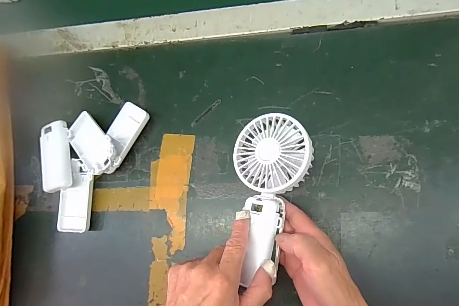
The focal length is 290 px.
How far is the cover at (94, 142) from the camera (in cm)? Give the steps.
Opposite edges: (73, 122), (110, 166)
Actual size: about 7.6 cm
Size in pixels = sqrt((110 - 73)^2 + (166 - 122)^2) = 57 px
Depth = focal length * actual size / size in pixels = 290 * 7.6 / 57 = 38.7 cm
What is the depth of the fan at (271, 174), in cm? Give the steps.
Opposite edges: (267, 113), (276, 266)
Actual size: about 16.6 cm
Size in pixels = sqrt((276 - 267)^2 + (266 - 113)^2) = 153 px
Depth = focal length * actual size / size in pixels = 290 * 16.6 / 153 = 31.5 cm
